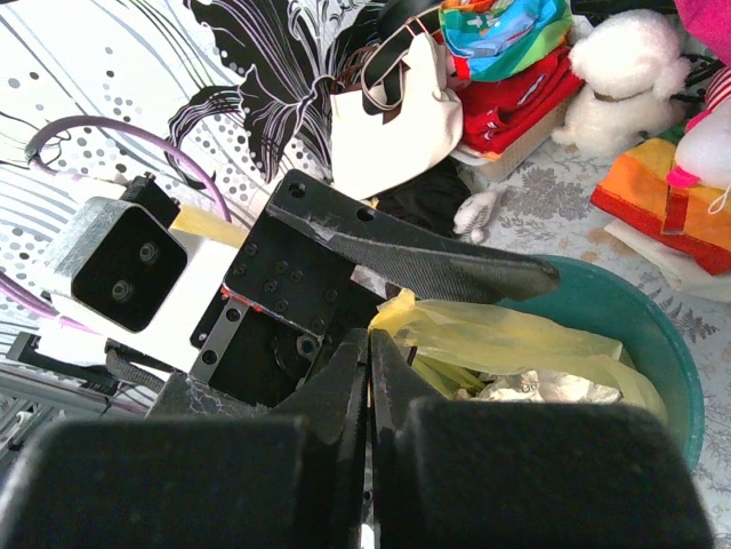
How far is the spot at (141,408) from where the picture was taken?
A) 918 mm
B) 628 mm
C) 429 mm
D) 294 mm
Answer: A)
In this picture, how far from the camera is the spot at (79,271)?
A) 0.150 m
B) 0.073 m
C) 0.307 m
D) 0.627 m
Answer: A)
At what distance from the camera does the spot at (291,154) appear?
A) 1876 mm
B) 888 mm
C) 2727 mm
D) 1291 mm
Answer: B)
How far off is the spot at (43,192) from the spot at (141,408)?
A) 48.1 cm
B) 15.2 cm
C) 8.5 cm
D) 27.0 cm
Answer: A)
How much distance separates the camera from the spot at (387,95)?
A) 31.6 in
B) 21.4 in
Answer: A)
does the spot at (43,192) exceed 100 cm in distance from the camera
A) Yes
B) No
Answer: B)
